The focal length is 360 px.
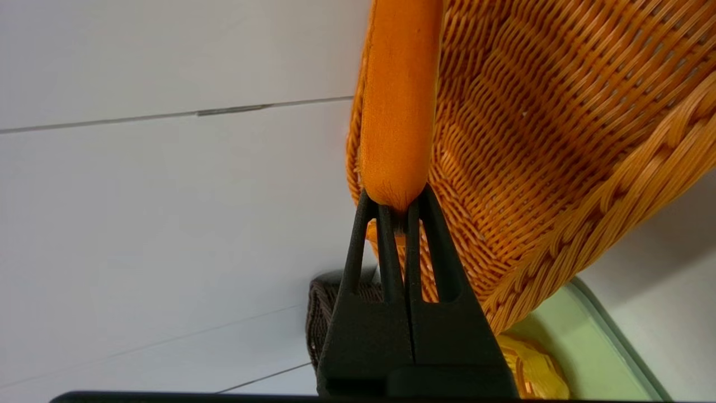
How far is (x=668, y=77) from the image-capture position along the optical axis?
153 millimetres

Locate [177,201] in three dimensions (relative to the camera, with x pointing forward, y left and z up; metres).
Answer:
(0.326, 0.166, 0.002)

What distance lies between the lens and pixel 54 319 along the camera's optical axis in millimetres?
405

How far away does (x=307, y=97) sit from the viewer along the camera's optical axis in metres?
0.286

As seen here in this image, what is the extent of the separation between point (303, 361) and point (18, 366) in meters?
0.559

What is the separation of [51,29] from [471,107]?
256 mm

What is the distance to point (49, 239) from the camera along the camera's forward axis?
12.26 inches

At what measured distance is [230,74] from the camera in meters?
0.250

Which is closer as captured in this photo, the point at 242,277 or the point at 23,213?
the point at 23,213

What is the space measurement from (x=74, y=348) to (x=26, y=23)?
1.434 ft

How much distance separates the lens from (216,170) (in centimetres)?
31.3

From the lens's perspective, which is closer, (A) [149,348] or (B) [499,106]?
(B) [499,106]

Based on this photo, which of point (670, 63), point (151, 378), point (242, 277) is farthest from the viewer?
point (151, 378)

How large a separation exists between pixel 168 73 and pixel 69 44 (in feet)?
0.169

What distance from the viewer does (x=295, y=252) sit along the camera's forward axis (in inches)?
18.13

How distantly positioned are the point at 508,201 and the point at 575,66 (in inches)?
3.56

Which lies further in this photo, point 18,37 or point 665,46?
point 18,37

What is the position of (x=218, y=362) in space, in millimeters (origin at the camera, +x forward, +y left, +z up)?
(684, 270, -300)

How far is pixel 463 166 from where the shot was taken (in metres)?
0.269

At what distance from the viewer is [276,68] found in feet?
0.847

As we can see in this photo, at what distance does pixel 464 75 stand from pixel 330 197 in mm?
196

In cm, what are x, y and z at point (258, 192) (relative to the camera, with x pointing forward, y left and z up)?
(35.2, 9.9, 1.1)

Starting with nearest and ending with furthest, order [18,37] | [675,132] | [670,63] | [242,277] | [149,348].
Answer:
1. [675,132]
2. [670,63]
3. [18,37]
4. [242,277]
5. [149,348]
